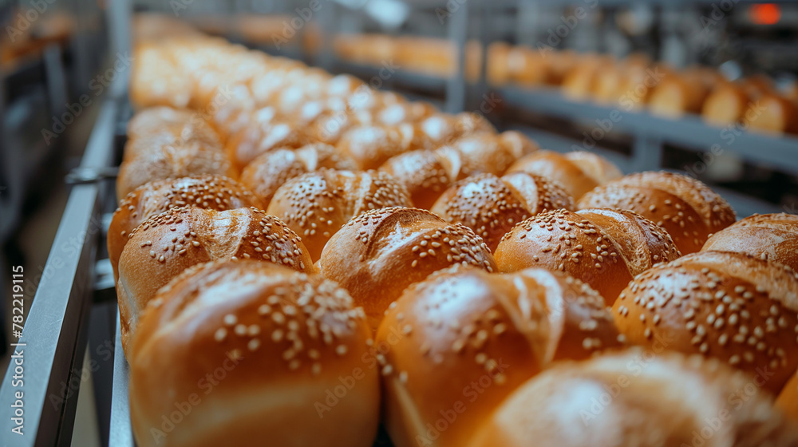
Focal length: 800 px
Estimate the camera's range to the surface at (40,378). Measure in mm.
About 401 mm.
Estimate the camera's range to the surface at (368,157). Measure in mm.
About 638 mm.
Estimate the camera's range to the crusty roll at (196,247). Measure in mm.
About 436 mm.
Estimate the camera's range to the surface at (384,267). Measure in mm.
About 435 mm.
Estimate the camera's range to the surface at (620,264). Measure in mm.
About 444 mm.
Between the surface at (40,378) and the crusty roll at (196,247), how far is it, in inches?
About 4.0 in.
